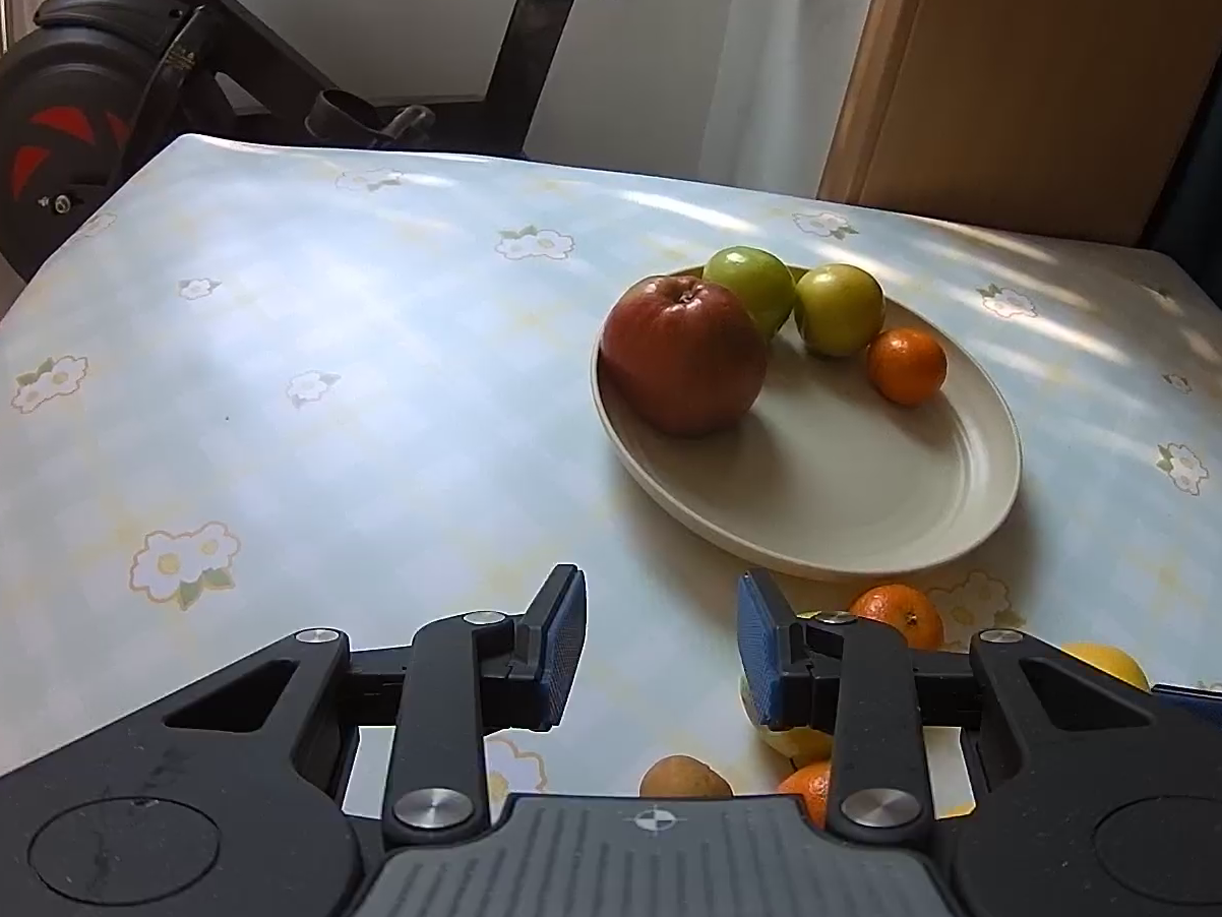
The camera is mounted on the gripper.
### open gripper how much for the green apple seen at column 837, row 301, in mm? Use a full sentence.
The estimated width of the green apple seen at column 837, row 301 is 43mm.

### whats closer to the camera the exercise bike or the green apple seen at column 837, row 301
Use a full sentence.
Looking at the exercise bike and the green apple seen at column 837, row 301, what sits nearer the lens is the green apple.

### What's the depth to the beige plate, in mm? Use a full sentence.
The beige plate has a depth from the camera of 312mm.

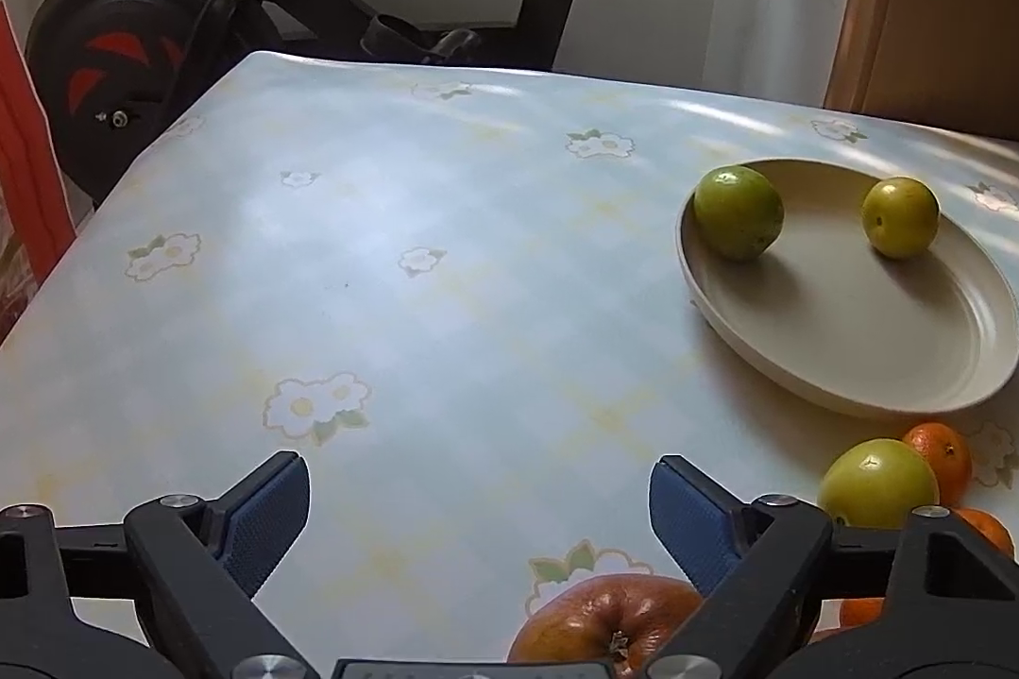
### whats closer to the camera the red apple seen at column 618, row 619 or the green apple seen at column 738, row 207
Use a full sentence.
Looking at the red apple seen at column 618, row 619 and the green apple seen at column 738, row 207, what sits nearer the lens is the red apple.

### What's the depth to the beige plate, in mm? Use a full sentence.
The beige plate has a depth from the camera of 319mm.

